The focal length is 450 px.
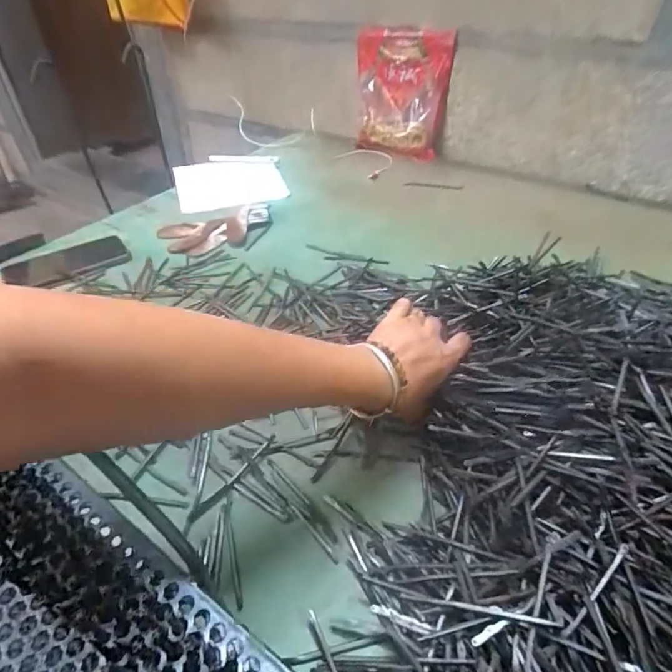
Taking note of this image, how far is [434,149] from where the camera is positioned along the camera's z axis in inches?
38.47

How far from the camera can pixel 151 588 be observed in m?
0.245

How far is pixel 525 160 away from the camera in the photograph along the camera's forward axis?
2.935 ft

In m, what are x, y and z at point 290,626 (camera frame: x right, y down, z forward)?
(-0.031, 0.199, 0.307)

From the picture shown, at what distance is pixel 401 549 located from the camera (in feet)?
1.118

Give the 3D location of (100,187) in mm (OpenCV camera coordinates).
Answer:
(-1155, -729, 2201)

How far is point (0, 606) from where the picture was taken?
24.0cm

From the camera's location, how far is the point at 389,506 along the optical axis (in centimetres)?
36.7

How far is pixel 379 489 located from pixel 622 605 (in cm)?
17.8

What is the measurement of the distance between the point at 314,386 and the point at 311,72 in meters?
1.059

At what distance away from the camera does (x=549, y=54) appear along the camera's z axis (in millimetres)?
787

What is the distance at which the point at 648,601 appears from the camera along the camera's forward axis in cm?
28.6

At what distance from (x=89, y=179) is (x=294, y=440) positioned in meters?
2.280

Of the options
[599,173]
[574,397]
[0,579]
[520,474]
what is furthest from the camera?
[599,173]

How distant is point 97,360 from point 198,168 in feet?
2.713

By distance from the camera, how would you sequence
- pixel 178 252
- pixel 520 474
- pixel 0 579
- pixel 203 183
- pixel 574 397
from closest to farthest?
pixel 0 579
pixel 520 474
pixel 574 397
pixel 178 252
pixel 203 183

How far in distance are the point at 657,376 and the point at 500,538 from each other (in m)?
0.203

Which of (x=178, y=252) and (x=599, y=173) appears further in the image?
(x=599, y=173)

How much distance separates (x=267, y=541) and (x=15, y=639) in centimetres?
16.6

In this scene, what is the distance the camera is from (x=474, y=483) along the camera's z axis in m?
0.343

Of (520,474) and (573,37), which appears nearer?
(520,474)

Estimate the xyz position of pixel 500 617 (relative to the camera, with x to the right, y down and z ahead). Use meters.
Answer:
(0.101, 0.172, 0.274)

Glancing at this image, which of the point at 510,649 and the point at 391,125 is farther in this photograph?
the point at 391,125
